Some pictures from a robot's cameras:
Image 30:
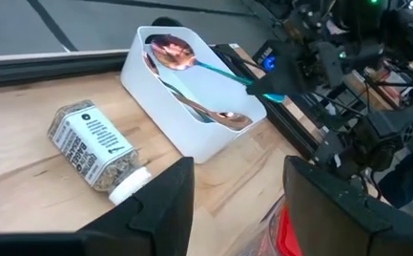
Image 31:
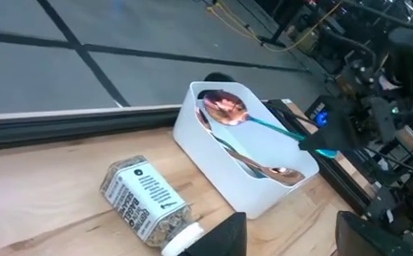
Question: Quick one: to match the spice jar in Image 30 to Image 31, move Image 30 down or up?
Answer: down

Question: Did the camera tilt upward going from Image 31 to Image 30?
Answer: no

